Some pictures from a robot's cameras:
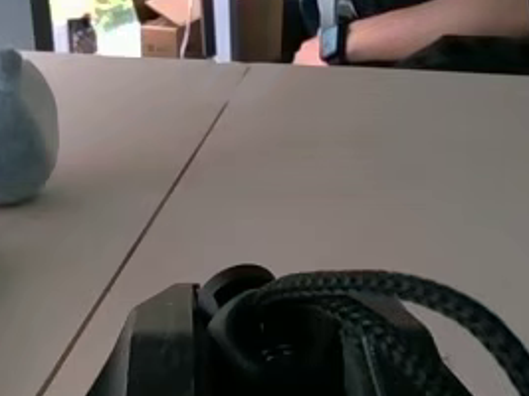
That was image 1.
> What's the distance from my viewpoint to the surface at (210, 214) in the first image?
36.9 centimetres
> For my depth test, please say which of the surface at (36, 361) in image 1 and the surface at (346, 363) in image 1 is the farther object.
the surface at (36, 361) in image 1
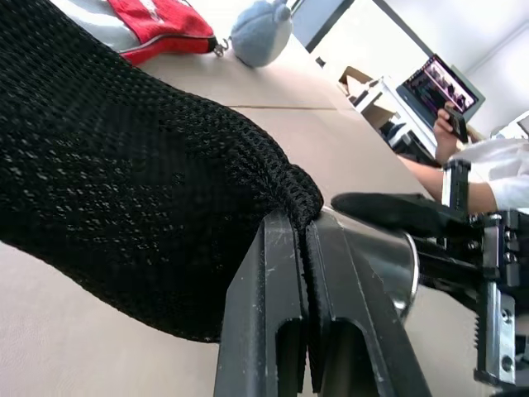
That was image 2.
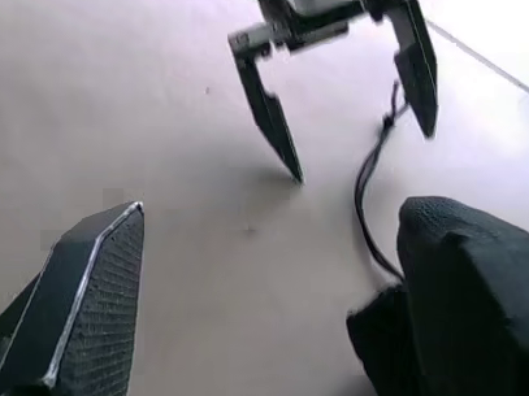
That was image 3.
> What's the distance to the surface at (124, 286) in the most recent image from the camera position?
8.3 centimetres
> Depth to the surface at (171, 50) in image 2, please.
29.2 centimetres
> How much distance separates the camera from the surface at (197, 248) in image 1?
34.2 centimetres
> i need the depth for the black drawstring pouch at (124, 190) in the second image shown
9.5 centimetres
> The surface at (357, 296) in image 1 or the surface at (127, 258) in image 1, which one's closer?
the surface at (357, 296) in image 1
